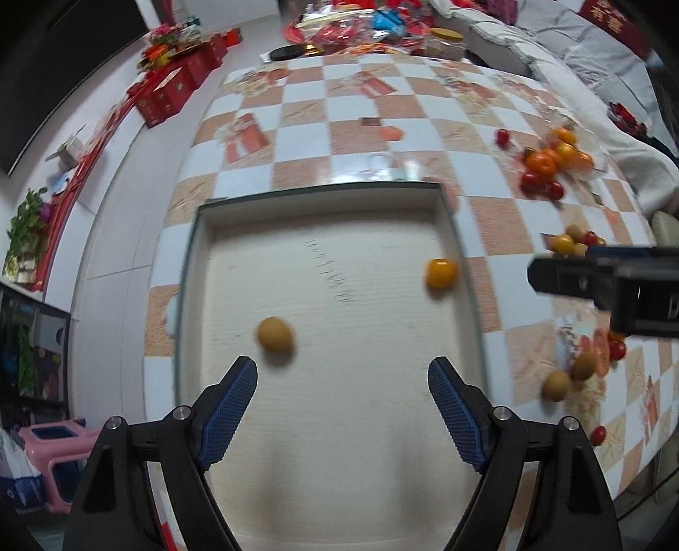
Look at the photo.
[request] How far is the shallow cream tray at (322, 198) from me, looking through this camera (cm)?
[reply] Around 20.2 centimeters.
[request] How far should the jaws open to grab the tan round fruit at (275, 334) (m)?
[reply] Roughly 0.026 meters.
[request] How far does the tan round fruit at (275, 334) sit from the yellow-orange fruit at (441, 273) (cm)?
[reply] Somewhere around 12.3 centimeters.
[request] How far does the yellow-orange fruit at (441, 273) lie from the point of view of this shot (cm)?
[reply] The depth is 17.9 centimeters.
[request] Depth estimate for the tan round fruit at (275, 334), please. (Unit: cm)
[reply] Maybe 16.5 centimeters.
